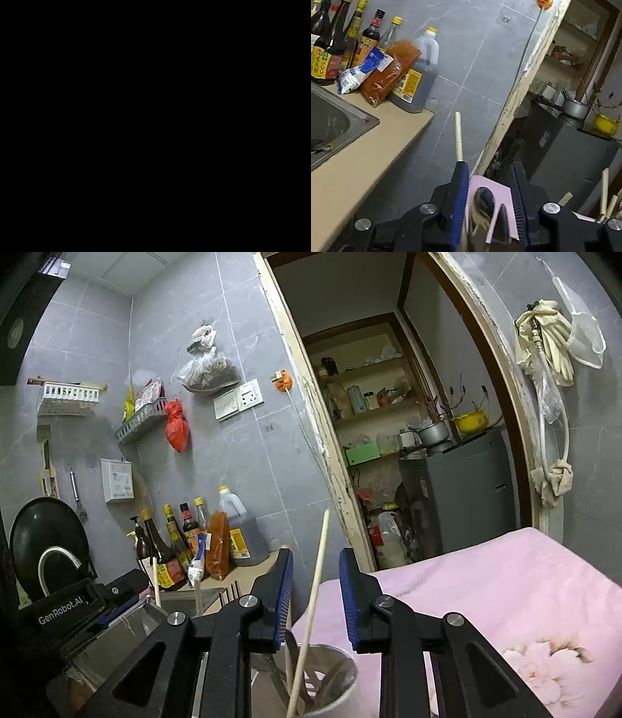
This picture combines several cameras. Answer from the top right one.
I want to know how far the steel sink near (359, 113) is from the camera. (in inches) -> 18.3 inches.
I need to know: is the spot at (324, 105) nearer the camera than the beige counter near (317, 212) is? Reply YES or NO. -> NO.
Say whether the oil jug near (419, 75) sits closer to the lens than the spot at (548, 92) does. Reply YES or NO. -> YES.
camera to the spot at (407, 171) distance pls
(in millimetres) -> 790 millimetres.
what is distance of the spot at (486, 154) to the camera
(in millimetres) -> 756 millimetres.
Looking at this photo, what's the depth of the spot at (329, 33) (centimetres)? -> 45.6 centimetres.
